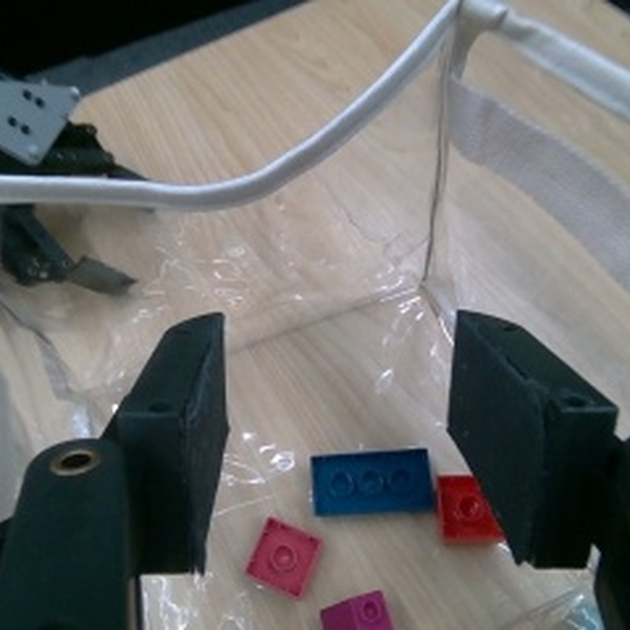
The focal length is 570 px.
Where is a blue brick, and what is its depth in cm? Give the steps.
Pixel: (371, 481)
Opposite edges: (314, 485), (432, 480)
Size in the image = sqrt((432 - 314)^2 + (485 - 480)^2) = 118 px
Physical size: about 6.3 cm
Depth = focal length * physical size / size in the image = 570 * 6.3 / 118 = 30.4 cm
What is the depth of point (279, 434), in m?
0.337
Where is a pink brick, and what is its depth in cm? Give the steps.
Pixel: (287, 555)
Opposite edges: (270, 587), (299, 528)
Size in the image = sqrt((299 - 270)^2 + (587 - 528)^2) = 66 px
Physical size: about 3.2 cm
Depth = focal length * physical size / size in the image = 570 * 3.2 / 66 = 27.6 cm
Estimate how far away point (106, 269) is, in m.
0.367
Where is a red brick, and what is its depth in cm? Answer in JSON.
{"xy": [468, 510], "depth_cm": 28.9}
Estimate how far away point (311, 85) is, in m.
0.479
